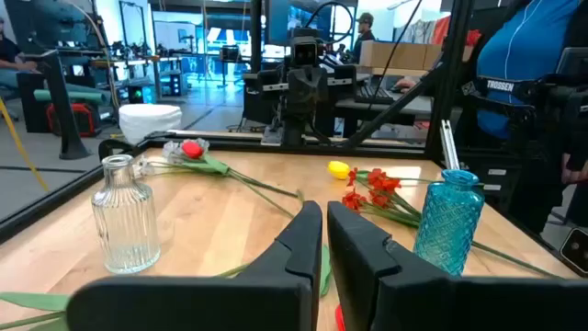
Input: hey which is further back, the spot at pixel (201, 52) or the spot at pixel (297, 72)
Answer in JSON.
Output: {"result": "spot at pixel (201, 52)"}
Input: From where this photo was taken, how far away is the spot at pixel (220, 142) in meters? No need to be exact. Answer in JSON.
Output: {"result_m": 0.8}
Input: Is the spot at pixel (127, 123) out past 3.4 m from the camera? Answer in JSON.
Output: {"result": false}
